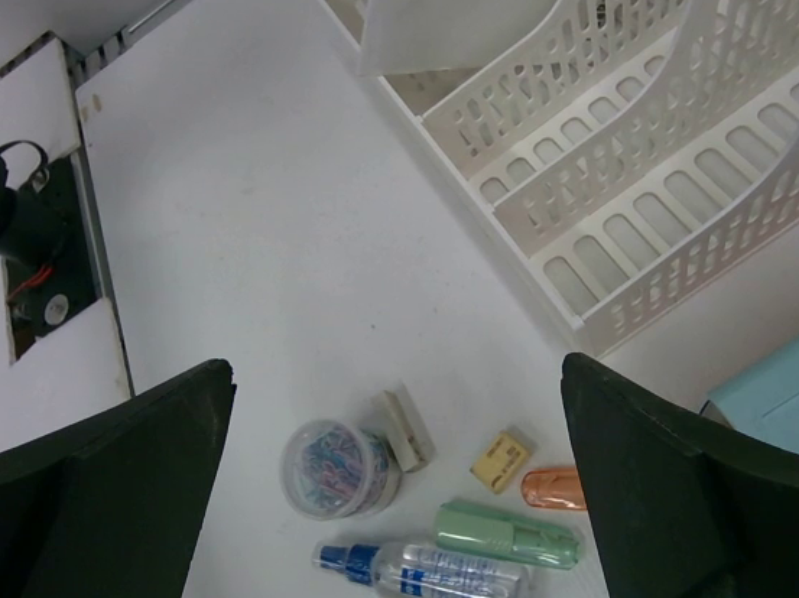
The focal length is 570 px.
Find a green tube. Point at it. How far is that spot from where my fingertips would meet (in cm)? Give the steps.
Where the fingertips would meet: at (396, 369), depth ≈ 14.9 cm
Green tube: at (507, 535), depth ≈ 32.8 cm
Forward = object depth - fingertip depth = 32.8 - 14.9 = 17.9 cm
Right of the fingertips ≈ 5.8 cm
Down from the fingertips ≈ 11.9 cm
Total distance = sqrt(forward^2 + right^2 + down^2) = sqrt(17.9^2 + 5.8^2 + 11.9^2) = 22.3 cm
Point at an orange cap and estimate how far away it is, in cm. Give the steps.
Location: (554, 488)
Opposite edges: (553, 467), (553, 509)
Span in the image = 509 - 467 = 42 px
Actual span ≈ 2.3 cm
Depth = focal length * actual span / span in the image = 570 * 2.3 / 42 = 31.2 cm
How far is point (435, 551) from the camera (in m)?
0.337
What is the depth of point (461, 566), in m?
0.324
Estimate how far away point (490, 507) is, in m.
0.348
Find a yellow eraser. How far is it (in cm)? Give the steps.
Location: (500, 460)
Opposite edges: (484, 482), (518, 440)
Span in the image = sqrt((518 - 484)^2 + (482 - 440)^2) = 54 px
Actual span ≈ 3.2 cm
Depth = focal length * actual span / span in the image = 570 * 3.2 / 54 = 33.8 cm
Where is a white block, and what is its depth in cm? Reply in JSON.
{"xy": [406, 426], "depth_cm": 37.6}
